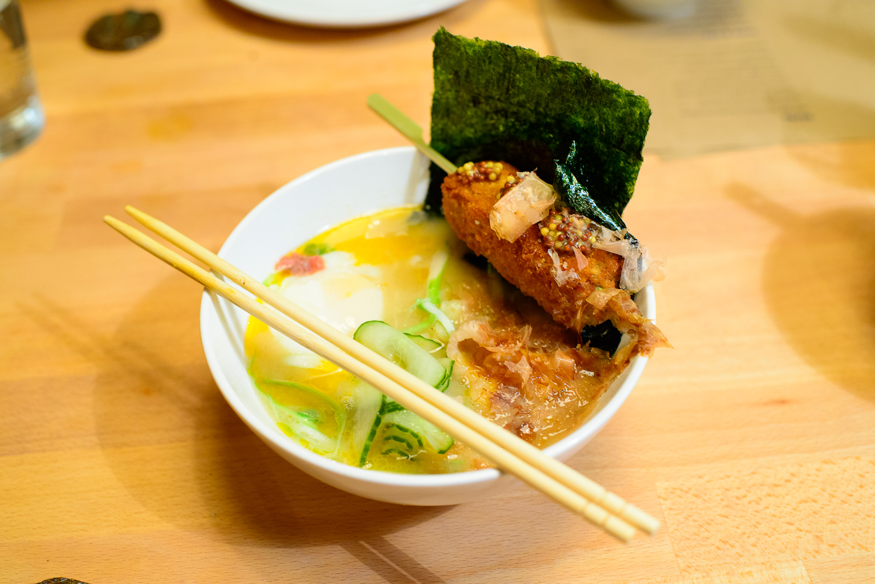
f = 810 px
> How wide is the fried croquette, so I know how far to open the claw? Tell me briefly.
Side to side, the width of the fried croquette is about 3.5 cm.
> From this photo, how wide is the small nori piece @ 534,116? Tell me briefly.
The small nori piece @ 534,116 is approximately 8.7 cm in width.
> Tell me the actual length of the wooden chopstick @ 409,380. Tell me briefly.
The longest side of the wooden chopstick @ 409,380 is approximately 19.6 cm.
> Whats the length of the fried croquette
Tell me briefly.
The longest visible dimension of the fried croquette is 10.5 cm.
